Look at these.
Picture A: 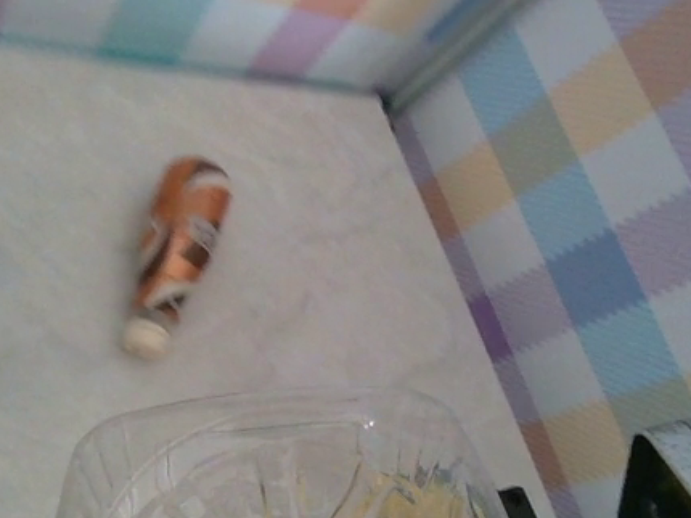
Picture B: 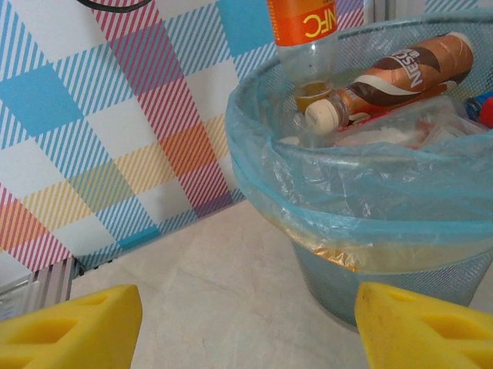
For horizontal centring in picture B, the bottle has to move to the left.
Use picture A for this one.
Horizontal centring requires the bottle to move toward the right.
